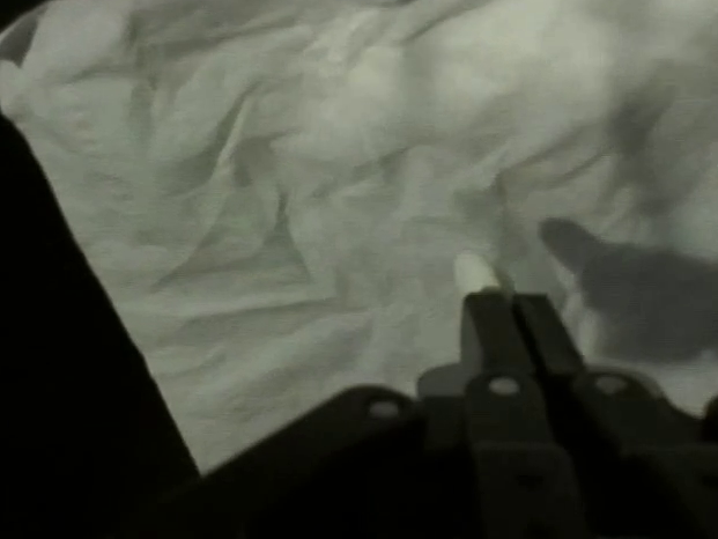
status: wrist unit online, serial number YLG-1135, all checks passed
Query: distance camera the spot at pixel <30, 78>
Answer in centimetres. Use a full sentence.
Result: Along the camera's viewing axis, the spot at pixel <30, 78> is 20.4 centimeters out.
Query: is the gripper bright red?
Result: no, it's dark, almost black
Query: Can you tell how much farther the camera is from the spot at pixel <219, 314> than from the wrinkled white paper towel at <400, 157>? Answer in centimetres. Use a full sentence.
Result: The depth of the spot at pixel <219, 314> exceeds that of the wrinkled white paper towel at <400, 157> by 3.4 centimeters.
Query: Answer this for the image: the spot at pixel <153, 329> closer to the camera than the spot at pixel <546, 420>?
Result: No
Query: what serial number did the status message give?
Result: the serial number is YLG-1135.
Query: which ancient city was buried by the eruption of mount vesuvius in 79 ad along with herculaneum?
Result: pompeii was buried along with herculaneum.
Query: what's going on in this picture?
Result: a dark gripper is holding a small pale thing over a wrinkled whitish sheet, with its shadow falling to the right.
